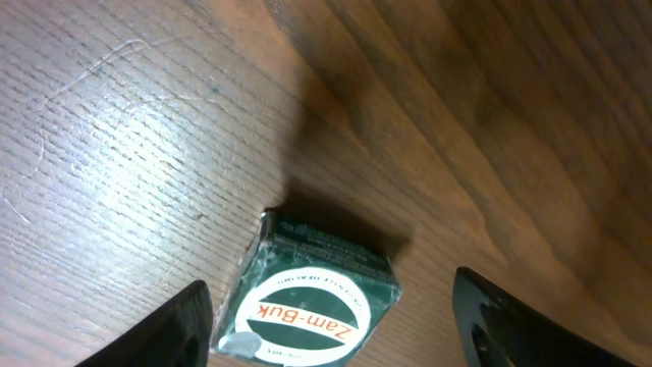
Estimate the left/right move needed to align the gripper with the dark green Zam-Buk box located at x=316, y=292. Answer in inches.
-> 0.1 inches to the left
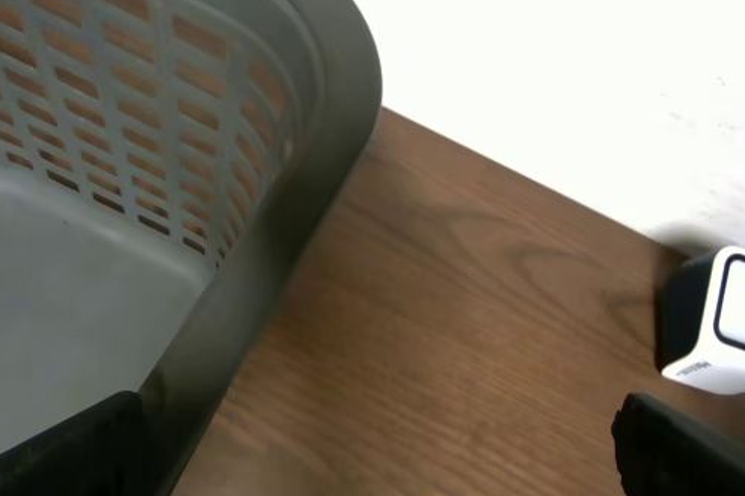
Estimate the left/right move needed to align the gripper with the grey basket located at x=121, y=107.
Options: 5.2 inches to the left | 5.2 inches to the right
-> 5.2 inches to the left
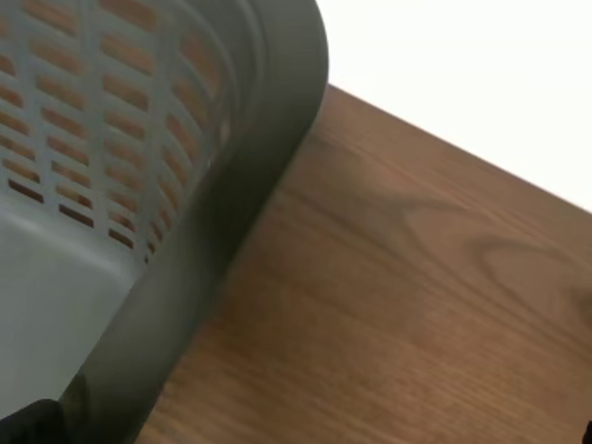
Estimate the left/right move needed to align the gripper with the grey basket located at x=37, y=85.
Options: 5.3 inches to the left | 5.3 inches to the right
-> 5.3 inches to the left
